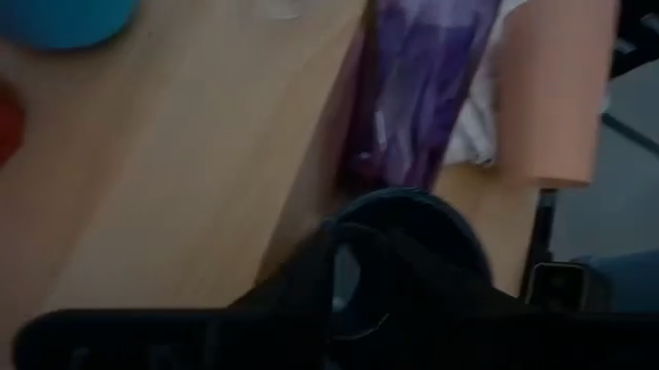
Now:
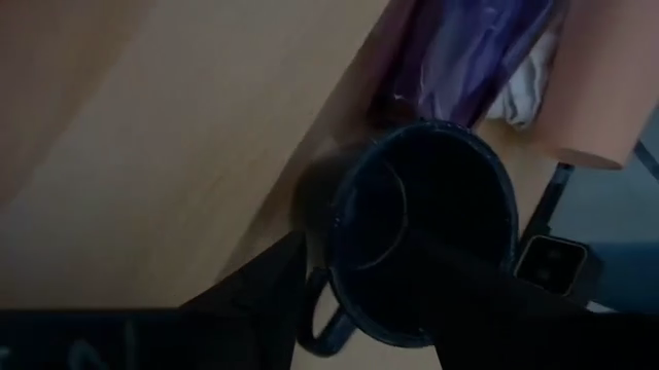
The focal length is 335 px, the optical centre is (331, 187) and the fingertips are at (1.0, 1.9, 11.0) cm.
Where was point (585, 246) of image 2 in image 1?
[582, 265]
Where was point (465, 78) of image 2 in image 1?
[412, 134]
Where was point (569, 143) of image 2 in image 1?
[534, 171]
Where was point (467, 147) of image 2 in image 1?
[427, 206]
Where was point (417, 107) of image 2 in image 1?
[378, 165]
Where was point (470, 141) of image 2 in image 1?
[427, 200]
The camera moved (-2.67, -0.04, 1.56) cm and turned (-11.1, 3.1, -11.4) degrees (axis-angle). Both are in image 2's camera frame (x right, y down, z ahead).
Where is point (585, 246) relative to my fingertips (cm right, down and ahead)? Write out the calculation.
Same point in image 1: (582, 265)
Lens distortion: small
Without the rotation = (582, 265) rotated by (11.1, -3.1, 11.4) degrees = (534, 240)
Parallax in x = 534 − 585 = -51 px
Pixels from centre = 534 − 331 = 203 px
Depth = (focal length × move right − pixels from centre × move ahead) / parallax = (335 × (-2.67) − 203 × 1.56) / (-51) = (-894.45 − 316.68) / (-51) = -1211.13 / (-51) = 23.7 cm
Right of the camera ≈ 18.2 cm
Down from the camera ≈ 4.2 cm
From the fingertips = (right, down, depth) − fingertips = (18.2, 4.2, 23.7) − (1.0, 1.9, 11.0) = (17.2, 2.3, 12.7) cm
Between the fingers? no
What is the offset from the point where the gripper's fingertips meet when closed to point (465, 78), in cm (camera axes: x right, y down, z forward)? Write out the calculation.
Same point in image 1: (412, 134)
Lens distortion: small
Without the rotation = (412, 134) rotated by (11.1, -3.1, 11.4) degrees = (412, 82)
Parallax in x = 412 − 465 = -53 px
Pixels from centre = 412 − 331 = 81 px
Depth = (focal length × move right − pixels from centre × move ahead) / parallax = (335 × (-2.67) − 81 × 1.56) / (-53) = (-894.45 − 126.36) / (-53) = -1020.81 / (-53) = 19.3 cm
Right of the camera = (x − centre x) × depth / focal length = (465 − 331) × 19.3 / 335 = 7.7 cm
Down from the camera = (y − centre y) × depth / focal length = (78 − 187) × 19.3 / 335 = -6.3 cm
From the fingertips = (right, down, depth) − fingertips = (7.7, -6.3, 19.3) − (1.0, 1.9, 11.0) = (6.7, -8.2, 8.3) cm
Between the fingers? no
